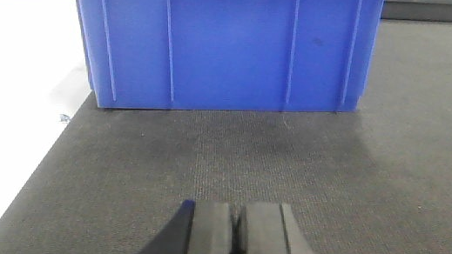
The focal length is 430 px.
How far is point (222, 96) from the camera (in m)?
0.495
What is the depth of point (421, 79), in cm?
63.1
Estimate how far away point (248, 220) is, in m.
0.104
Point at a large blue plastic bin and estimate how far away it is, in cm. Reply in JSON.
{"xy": [227, 32], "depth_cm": 46.1}
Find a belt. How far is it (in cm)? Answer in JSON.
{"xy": [394, 167], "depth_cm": 40.3}
